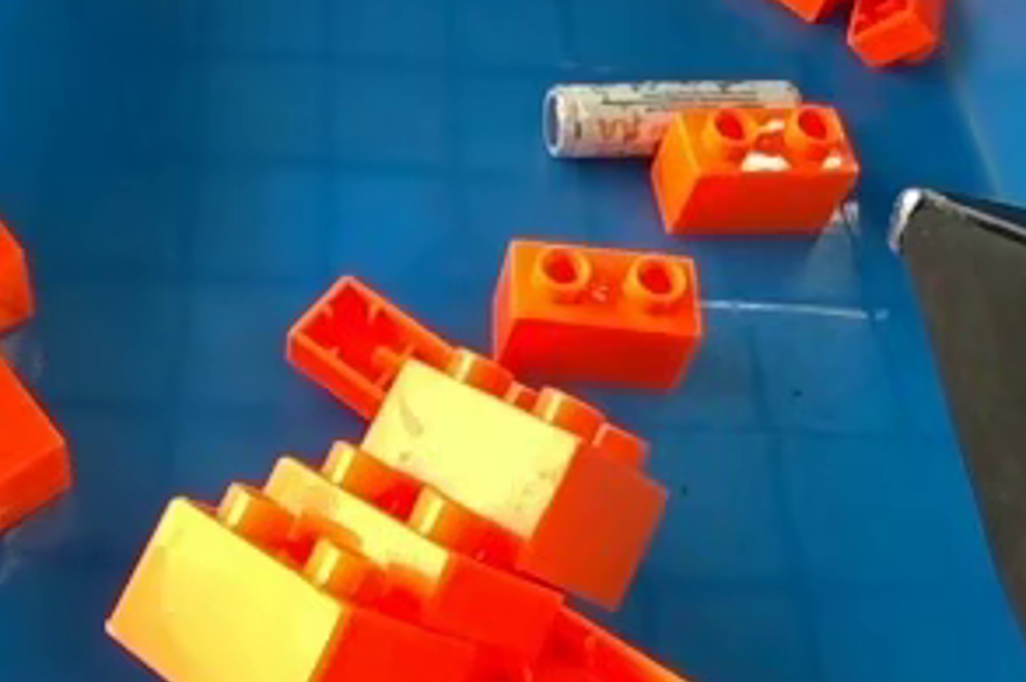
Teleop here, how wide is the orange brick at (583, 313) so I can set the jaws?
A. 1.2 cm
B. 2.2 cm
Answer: B
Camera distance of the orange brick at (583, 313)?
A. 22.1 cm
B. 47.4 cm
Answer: A
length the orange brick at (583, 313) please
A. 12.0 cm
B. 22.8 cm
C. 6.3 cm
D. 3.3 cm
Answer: D
